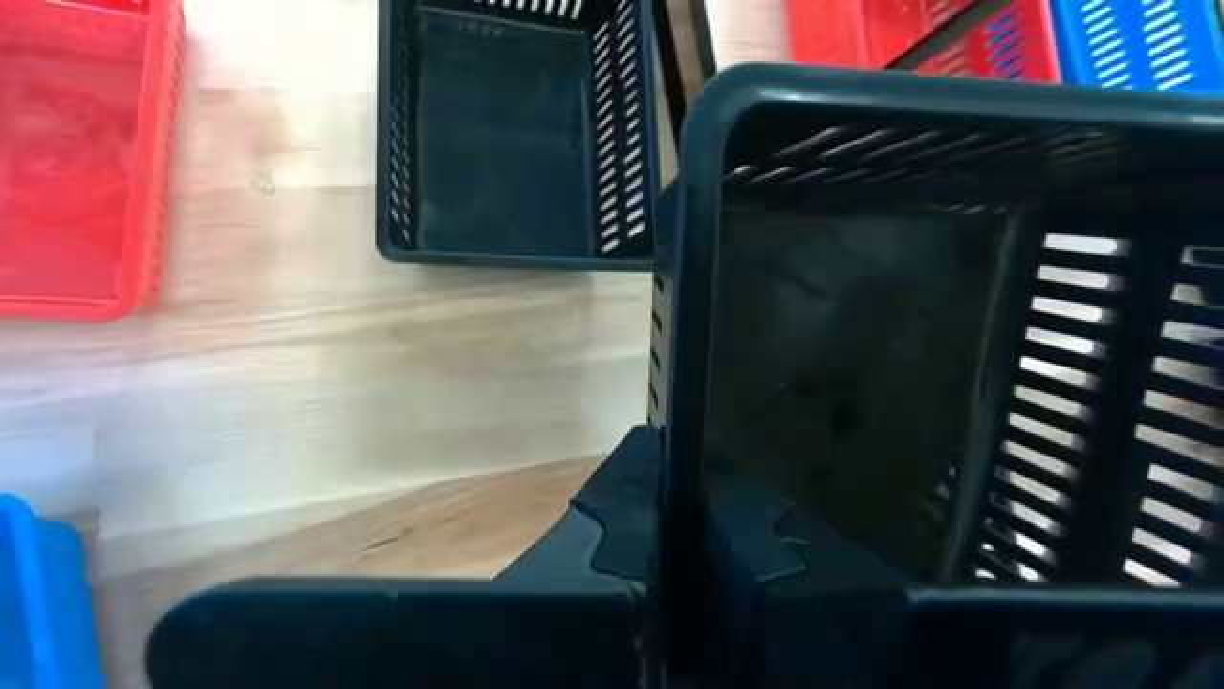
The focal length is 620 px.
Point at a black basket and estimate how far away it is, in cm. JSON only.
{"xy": [517, 94], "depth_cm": 30.7}
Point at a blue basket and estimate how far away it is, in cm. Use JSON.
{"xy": [48, 638], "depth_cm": 20.0}
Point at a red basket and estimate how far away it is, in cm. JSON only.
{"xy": [90, 54], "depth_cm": 25.1}
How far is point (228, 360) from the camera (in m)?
0.255
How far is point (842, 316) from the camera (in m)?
0.153
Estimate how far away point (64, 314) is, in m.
0.215
